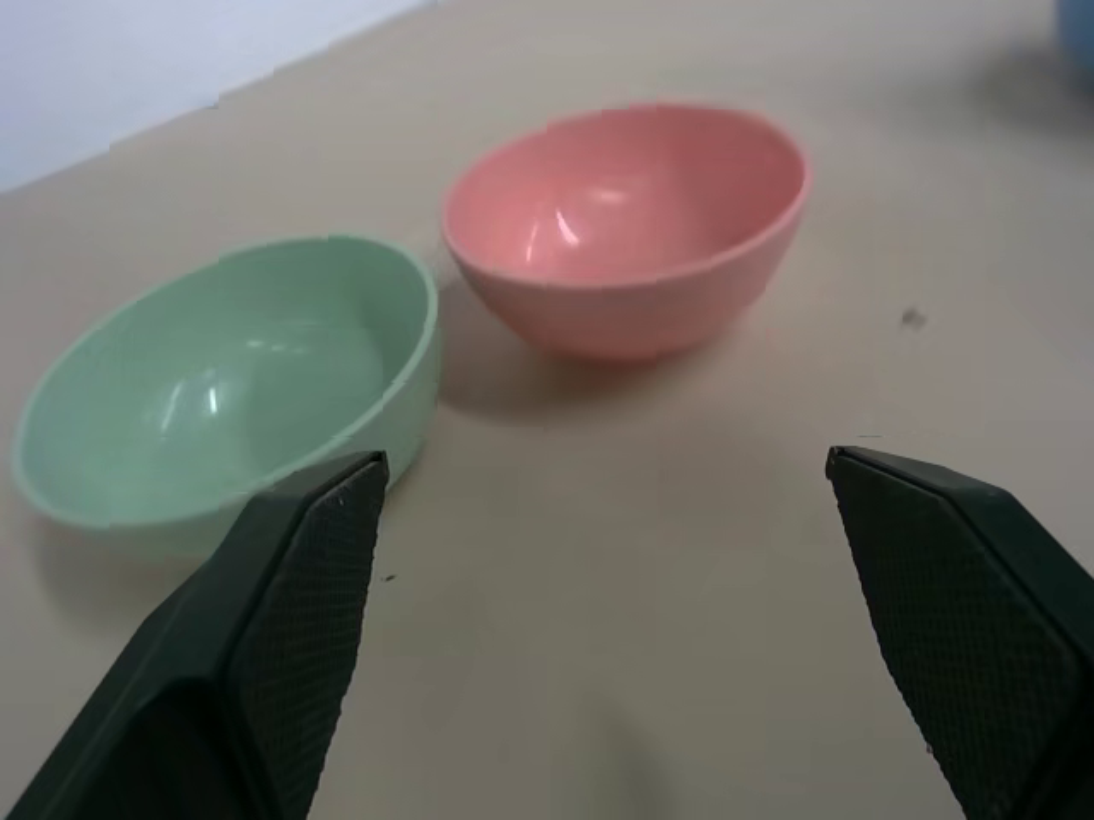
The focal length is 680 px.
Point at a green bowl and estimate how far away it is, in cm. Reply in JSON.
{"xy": [231, 374], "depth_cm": 26.0}
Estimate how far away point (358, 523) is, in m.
0.089
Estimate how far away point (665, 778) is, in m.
0.141
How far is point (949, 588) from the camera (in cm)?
7.2
